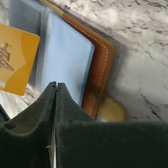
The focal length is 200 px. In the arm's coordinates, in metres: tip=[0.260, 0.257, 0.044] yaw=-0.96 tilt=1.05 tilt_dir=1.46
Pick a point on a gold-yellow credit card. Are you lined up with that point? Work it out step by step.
Gold-yellow credit card: pixel (7, 56)
Spot straight below the gripper: (74, 81)
Offset right in the picture ≈ -0.070 m
Offset up in the picture ≈ 0.012 m
Picture right, in the arm's axes = (cos(yaw), sin(yaw)) = (cos(-0.96), sin(-0.96)) = (0.574, -0.819)
Picture up, in the arm's axes = (-sin(yaw), cos(yaw)) = (0.819, 0.574)
Move = offset right × picture right + offset up × picture up = -0.070 × (0.574, -0.819) + 0.012 × (0.819, 0.574) = (-0.030, 0.064) m
Goal = tip + move = (0.260, 0.257) + (-0.030, 0.064) = (0.230, 0.321) m
Length of the move = √((-0.030)² + 0.064²) = 0.071 m
Lined up (within 0.02 m)? 0.071 ≥ 0.02, so no
